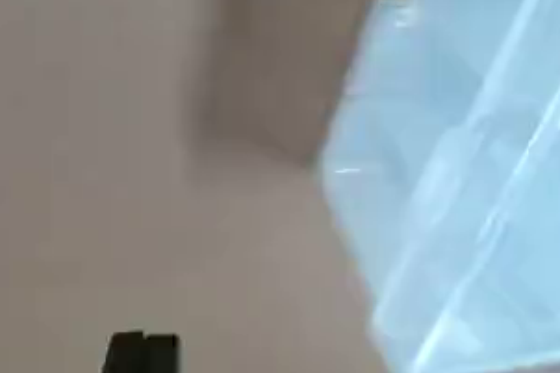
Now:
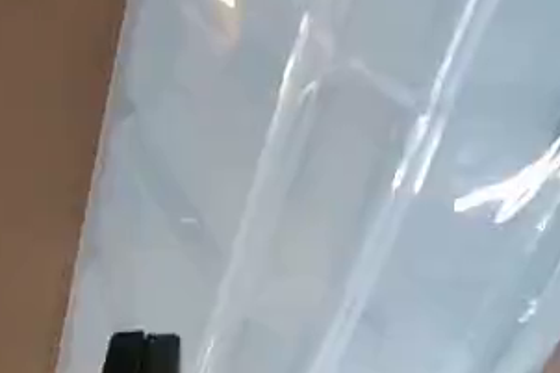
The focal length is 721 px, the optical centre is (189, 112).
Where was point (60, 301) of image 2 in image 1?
[344, 38]
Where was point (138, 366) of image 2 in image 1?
on the gripper
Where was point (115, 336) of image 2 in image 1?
on the gripper
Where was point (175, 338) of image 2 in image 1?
on the gripper
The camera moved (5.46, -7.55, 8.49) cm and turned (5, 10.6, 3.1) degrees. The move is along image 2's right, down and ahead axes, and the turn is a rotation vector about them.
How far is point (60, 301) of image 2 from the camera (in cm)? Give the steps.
Match in image 1: (344, 38)
Lens distortion: small
Corrected for the turn = (344, 38) rotated by (-5, -10.6, -3.1) degrees = (205, 98)
Parallax in y = 98 − 301 = -203 px
Pixels from centre = 98 − 112 = -14 px
Depth = (focal length × move down − pixels from centre × move ahead) / parallax = (721 × (-7.55) − (-14) × 8.49) / (-203) = (-5443.55 − (-118.86)) / (-203) = -5324.69 / (-203) = 26.2 cm
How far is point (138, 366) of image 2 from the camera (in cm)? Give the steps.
Match in image 1: it moves with the camera, so can't triangulate
Depth ≈ 13.4 cm
